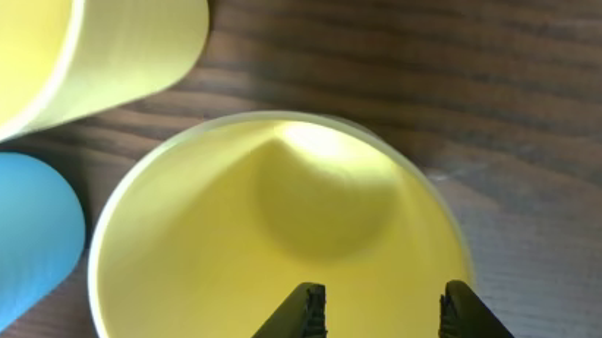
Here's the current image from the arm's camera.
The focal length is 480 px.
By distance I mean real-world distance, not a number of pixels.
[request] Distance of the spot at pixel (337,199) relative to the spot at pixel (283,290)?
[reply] 3.7 cm.
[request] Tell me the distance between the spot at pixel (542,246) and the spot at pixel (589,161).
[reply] 3.6 cm.
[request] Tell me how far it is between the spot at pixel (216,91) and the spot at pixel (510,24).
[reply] 11.2 cm.
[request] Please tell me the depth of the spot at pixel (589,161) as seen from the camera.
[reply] 15.8 cm.
